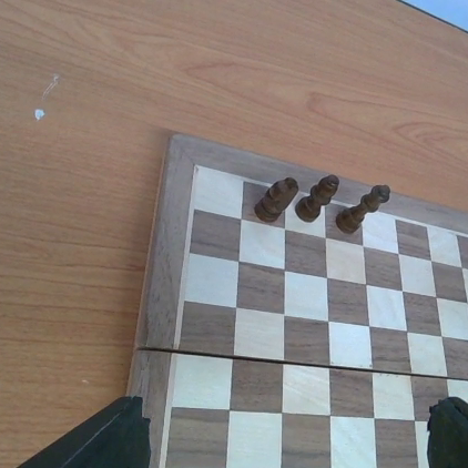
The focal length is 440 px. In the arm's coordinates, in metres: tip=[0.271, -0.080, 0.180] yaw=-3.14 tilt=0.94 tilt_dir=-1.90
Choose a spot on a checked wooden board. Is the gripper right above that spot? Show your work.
Checked wooden board: pixel (301, 344)
Going straight down, the gripper lands at: (173, 448)
Gap right in the image ≈ 0.071 m
Gap up in the image ≈ 0.060 m
Image right, in the arm's axes = (cos(yaw), sin(yaw)) = (cos(-3.14), sin(-3.14)) = (-1.000, -0.002)
Image up, in the arm's axes = (-sin(yaw), cos(yaw)) = (0.002, -1.000)
Move = gap right · image right + gap up · image up = 0.071 · (-1.000, -0.002) + 0.060 · (0.002, -1.000) = (-0.071, -0.060) m
Target = tip + move = (0.271, -0.080) + (-0.071, -0.060) = (0.200, -0.140) m
Length of the move = √((-0.071)² + (-0.060)²) = 0.093 m
Lined up (within 0.02 m)? 0.093 ≥ 0.02, so no
